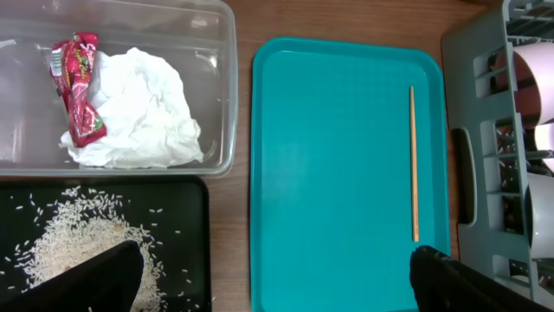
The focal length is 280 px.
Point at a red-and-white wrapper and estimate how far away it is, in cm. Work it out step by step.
Pixel: (78, 87)
Edge pixels: (71, 39), (82, 147)
Apparent size = √((82 − 71)² + (147 − 39)²) = 109 px
Real size ≈ 12.7 cm
Depth = focal length × real size ÷ apparent size = 280 × 12.7 ÷ 109 = 32.6 cm
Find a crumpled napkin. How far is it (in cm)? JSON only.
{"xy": [142, 121], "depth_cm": 34.5}
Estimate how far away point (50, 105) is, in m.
0.349
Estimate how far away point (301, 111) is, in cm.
41.3
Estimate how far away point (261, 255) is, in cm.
38.4
